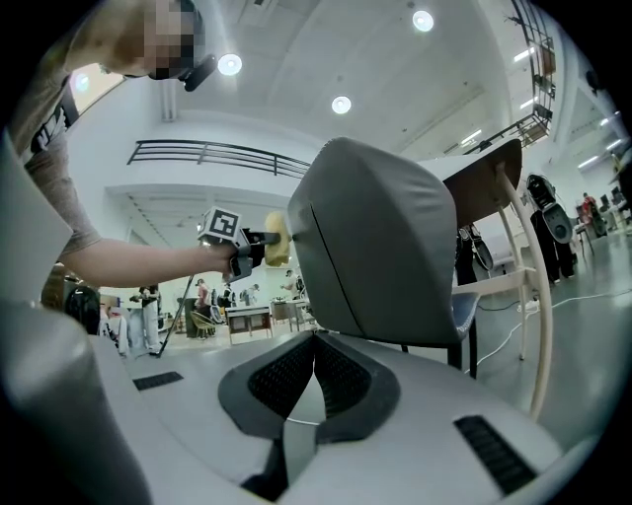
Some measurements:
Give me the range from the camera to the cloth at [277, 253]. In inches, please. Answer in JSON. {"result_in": 15.7}
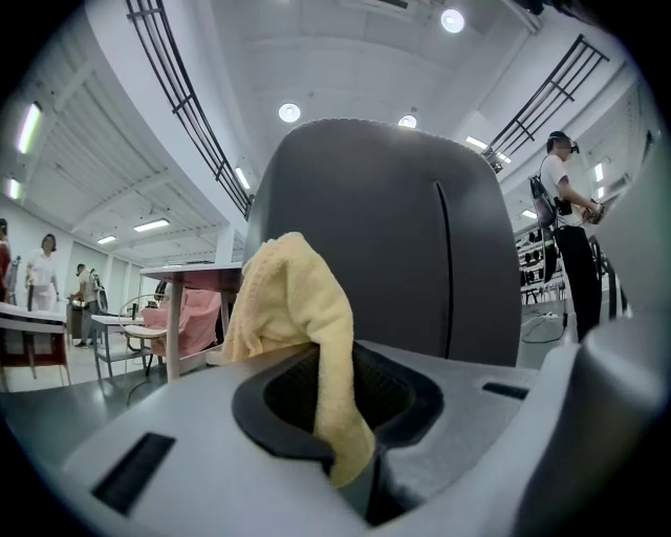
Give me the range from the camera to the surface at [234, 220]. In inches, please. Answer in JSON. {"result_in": 119.6}
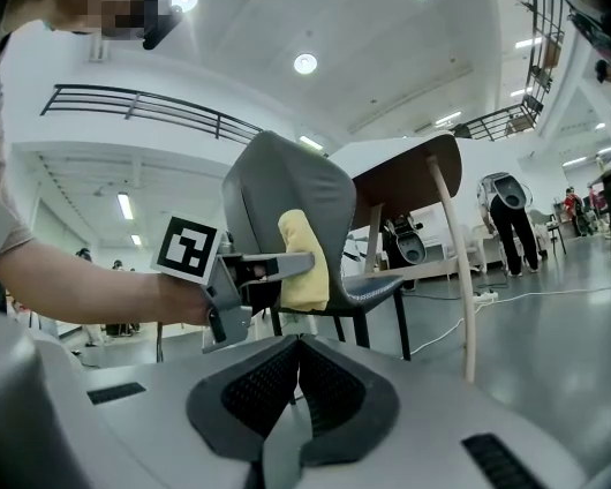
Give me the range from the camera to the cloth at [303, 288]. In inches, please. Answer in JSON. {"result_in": 9.5}
